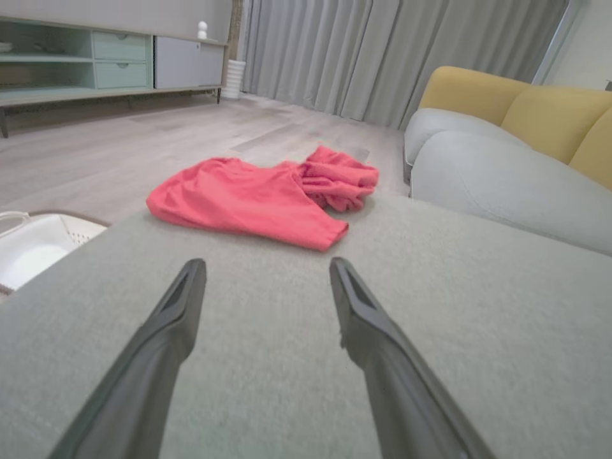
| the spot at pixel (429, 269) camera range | 31 cm |
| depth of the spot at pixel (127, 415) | 5 cm |
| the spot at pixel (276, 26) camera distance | 349 cm |
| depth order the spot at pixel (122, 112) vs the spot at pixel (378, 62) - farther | the spot at pixel (378, 62) |
